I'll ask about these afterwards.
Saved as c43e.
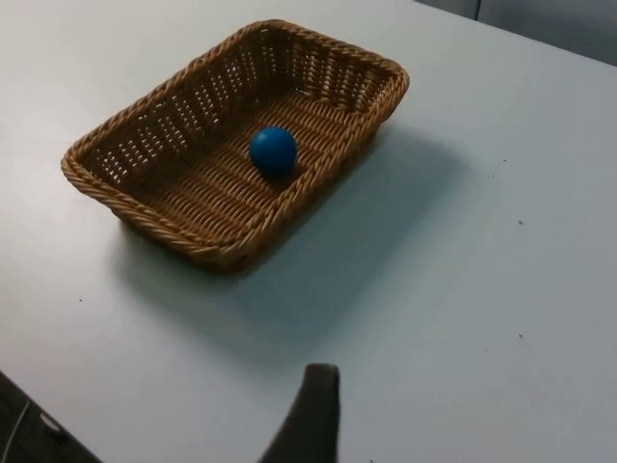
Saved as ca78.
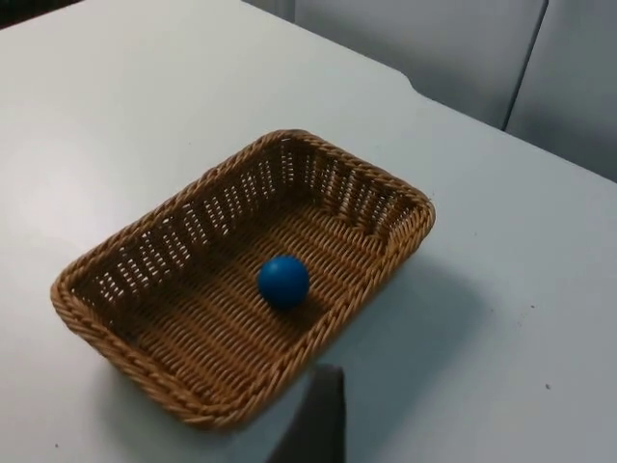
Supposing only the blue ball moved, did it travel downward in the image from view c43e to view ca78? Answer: yes
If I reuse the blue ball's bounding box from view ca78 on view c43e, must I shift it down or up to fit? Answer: up
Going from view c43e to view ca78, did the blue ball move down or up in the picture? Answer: down
